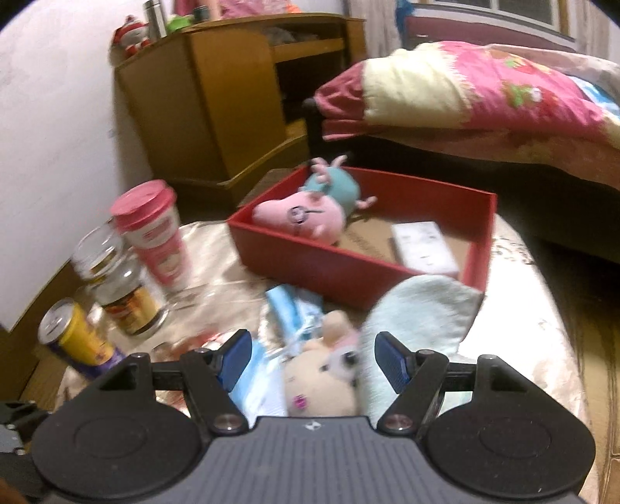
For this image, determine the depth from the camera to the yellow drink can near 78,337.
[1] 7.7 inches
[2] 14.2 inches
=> 1
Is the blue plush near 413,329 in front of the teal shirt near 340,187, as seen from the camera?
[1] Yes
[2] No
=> 1
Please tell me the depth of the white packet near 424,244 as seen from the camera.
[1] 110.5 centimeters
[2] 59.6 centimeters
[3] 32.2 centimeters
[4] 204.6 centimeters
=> 3
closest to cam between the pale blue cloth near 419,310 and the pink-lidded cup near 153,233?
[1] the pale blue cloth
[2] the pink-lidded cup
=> 1
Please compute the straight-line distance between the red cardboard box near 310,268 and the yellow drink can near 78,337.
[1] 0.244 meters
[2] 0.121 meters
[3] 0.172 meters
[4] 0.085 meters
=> 1
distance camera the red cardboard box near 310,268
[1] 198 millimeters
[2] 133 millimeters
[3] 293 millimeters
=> 3
